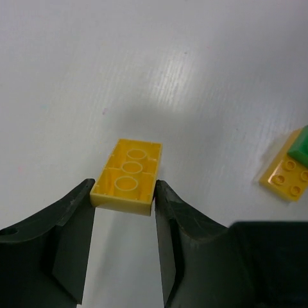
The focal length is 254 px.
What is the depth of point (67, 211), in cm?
9.7
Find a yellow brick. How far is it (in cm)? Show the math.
Location: (127, 174)
Edge pixels: (102, 170), (155, 180)
Size in the image = sqrt((155 - 102)^2 + (180 - 170)^2) = 54 px
Actual size ≈ 3.1 cm
Depth = focal length * actual size / size in the image = 254 * 3.1 / 54 = 14.6 cm
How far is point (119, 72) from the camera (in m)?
0.269
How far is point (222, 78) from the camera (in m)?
0.255
